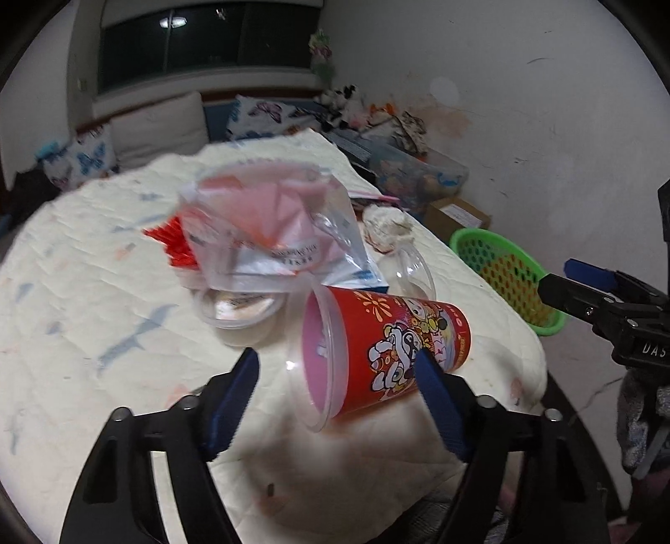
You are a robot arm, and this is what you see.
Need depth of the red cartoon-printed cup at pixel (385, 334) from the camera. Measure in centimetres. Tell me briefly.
The range from the camera to the red cartoon-printed cup at pixel (385, 334) is 12.6 centimeters.
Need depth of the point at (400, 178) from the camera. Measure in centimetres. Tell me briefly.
The range from the camera to the point at (400, 178) is 103.0 centimeters.
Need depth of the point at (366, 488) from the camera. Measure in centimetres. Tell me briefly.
The range from the camera to the point at (366, 488) is 12.3 centimeters.
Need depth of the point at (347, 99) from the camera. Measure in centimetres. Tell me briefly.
The range from the camera to the point at (347, 99) is 136.9 centimeters.
